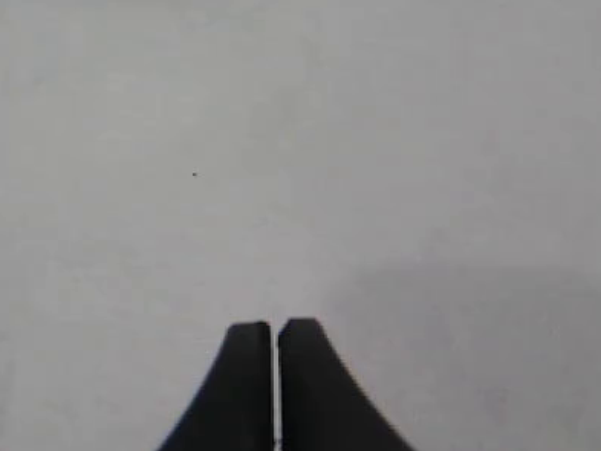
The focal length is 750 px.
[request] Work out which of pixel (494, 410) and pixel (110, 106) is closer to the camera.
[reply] pixel (494, 410)
